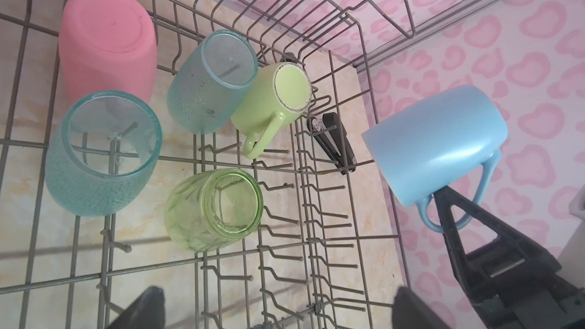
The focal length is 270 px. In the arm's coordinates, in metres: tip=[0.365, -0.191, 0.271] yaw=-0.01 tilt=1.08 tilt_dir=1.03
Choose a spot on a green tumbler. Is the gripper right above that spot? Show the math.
Green tumbler: pixel (214, 206)
Going straight down, the gripper lands at: (91, 284)
Error right in the picture ~ 0.056 m
Error up in the picture ~ 0.059 m
Picture right, in the arm's axes = (cos(yaw), sin(yaw)) = (cos(-0.01), sin(-0.01)) = (1.000, -0.010)
Picture up, in the arm's axes = (-sin(yaw), cos(yaw)) = (0.010, 1.000)
Move = error right * picture right + error up * picture up = 0.056 * (1.000, -0.010) + 0.059 * (0.010, 1.000) = (0.057, 0.058) m
New position = tip + move = (0.365, -0.191) + (0.057, 0.058) = (0.422, -0.133) m
Length of the move = sqrt(0.057**2 + 0.058**2) = 0.081 m
Lined up (within 0.02 m)? 0.081 >= 0.02, so no
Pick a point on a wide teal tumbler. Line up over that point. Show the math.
Wide teal tumbler: pixel (214, 78)
Going straight down, the gripper lands at: (91, 284)
Error right in the picture ~ 0.029 m
Error up in the picture ~ 0.161 m
Picture right, in the arm's axes = (cos(yaw), sin(yaw)) = (cos(-0.01), sin(-0.01)) = (1.000, -0.010)
Picture up, in the arm's axes = (-sin(yaw), cos(yaw)) = (0.010, 1.000)
Move = error right * picture right + error up * picture up = 0.029 * (1.000, -0.010) + 0.161 * (0.010, 1.000) = (0.031, 0.161) m
New position = tip + move = (0.365, -0.191) + (0.031, 0.161) = (0.396, -0.030) m
Length of the move = sqrt(0.031**2 + 0.161**2) = 0.164 m
Lined up already (within 0.02 m)? 0.164 >= 0.02, so no
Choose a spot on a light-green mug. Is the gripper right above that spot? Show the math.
Light-green mug: pixel (276, 100)
Going straight down, the gripper lands at: (91, 284)
Error right in the picture ~ 0.112 m
Error up in the picture ~ 0.176 m
Picture right, in the arm's axes = (cos(yaw), sin(yaw)) = (cos(-0.01), sin(-0.01)) = (1.000, -0.010)
Picture up, in the arm's axes = (-sin(yaw), cos(yaw)) = (0.010, 1.000)
Move = error right * picture right + error up * picture up = 0.112 * (1.000, -0.010) + 0.176 * (0.010, 1.000) = (0.114, 0.175) m
New position = tip + move = (0.365, -0.191) + (0.114, 0.175) = (0.479, -0.016) m
Length of the move = sqrt(0.114**2 + 0.175**2) = 0.209 m
Lined up (within 0.02 m)? 0.209 >= 0.02, so no
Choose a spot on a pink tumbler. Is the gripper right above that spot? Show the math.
Pink tumbler: pixel (105, 34)
Going straight down, the gripper lands at: (91, 284)
Error right in the picture ~ -0.057 m (as if seen from straight overhead; perspective puts the point's pixel right of the landing spot)
Error up in the picture ~ 0.157 m
Picture right, in the arm's axes = (cos(yaw), sin(yaw)) = (cos(-0.01), sin(-0.01)) = (1.000, -0.010)
Picture up, in the arm's axes = (-sin(yaw), cos(yaw)) = (0.010, 1.000)
Move = error right * picture right + error up * picture up = -0.057 * (1.000, -0.010) + 0.157 * (0.010, 1.000) = (-0.055, 0.158) m
New position = tip + move = (0.365, -0.191) + (-0.055, 0.158) = (0.310, -0.033) m
Length of the move = sqrt((-0.055)**2 + 0.158**2) = 0.167 m
Lined up (within 0.02 m)? 0.167 >= 0.02, so no
